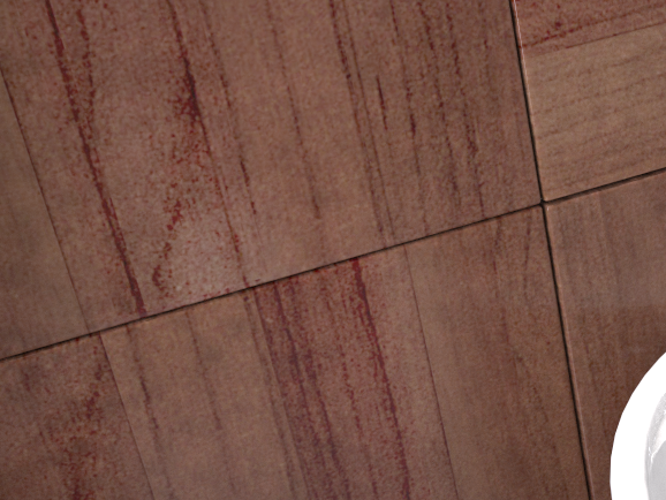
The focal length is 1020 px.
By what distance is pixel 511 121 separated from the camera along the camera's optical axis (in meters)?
0.51

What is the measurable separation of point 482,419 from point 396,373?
6 cm

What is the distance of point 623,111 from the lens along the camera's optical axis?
523 mm

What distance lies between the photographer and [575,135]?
52 centimetres

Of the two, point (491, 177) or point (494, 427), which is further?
point (494, 427)

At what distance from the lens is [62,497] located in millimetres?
526

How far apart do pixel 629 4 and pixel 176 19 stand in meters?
0.23

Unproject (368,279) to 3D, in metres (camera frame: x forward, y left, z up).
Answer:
(0.52, -0.02, -0.01)

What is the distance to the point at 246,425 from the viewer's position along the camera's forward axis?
535 mm

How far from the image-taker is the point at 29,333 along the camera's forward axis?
19.5 inches

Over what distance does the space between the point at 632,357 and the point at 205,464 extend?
0.24 metres

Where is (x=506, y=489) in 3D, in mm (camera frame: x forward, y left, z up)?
(580, -99, -136)

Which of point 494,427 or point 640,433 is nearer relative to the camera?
point 640,433

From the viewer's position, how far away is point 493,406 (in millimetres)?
562

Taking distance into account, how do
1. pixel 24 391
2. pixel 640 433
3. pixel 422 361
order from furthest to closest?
1. pixel 422 361
2. pixel 24 391
3. pixel 640 433

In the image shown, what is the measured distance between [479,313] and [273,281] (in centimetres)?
11

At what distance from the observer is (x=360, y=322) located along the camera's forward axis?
530 millimetres

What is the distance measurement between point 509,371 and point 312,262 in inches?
5.1

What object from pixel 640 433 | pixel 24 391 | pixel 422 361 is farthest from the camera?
pixel 422 361

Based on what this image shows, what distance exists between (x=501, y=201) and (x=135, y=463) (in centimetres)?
23

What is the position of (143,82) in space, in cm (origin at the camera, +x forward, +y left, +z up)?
(47, 9, 8)

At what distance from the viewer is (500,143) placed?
514mm
